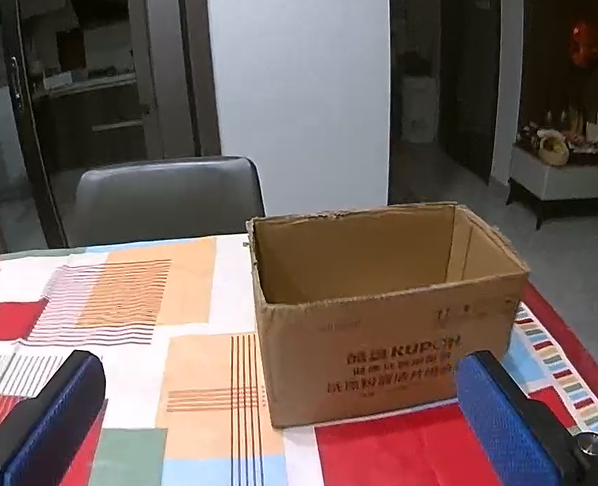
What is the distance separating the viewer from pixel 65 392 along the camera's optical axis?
87 millimetres

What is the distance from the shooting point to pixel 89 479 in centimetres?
31.8

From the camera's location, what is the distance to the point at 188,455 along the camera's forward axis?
1.158 ft

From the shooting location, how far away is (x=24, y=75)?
1271mm

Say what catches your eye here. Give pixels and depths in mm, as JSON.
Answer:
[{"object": "patchwork tablecloth", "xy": [146, 386], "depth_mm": 429}, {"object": "open brown cardboard box", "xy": [382, 309], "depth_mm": 318}]

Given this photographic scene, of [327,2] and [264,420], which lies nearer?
[264,420]

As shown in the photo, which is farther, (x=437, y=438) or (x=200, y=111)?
(x=200, y=111)

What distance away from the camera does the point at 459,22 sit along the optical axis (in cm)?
282.0

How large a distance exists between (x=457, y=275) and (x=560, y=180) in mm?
2058

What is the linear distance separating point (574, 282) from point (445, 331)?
72.25 inches

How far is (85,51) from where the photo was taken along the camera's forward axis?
124.87 inches

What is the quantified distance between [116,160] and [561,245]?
3259 mm

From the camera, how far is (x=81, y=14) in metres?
2.965

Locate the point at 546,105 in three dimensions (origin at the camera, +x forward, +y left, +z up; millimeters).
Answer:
(2220, -1525, 827)

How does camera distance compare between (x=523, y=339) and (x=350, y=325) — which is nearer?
(x=350, y=325)

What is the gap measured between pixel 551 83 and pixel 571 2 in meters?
0.545

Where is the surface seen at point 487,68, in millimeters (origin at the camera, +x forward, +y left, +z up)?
(2571, -1308, 1184)

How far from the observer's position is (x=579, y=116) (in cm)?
217.7
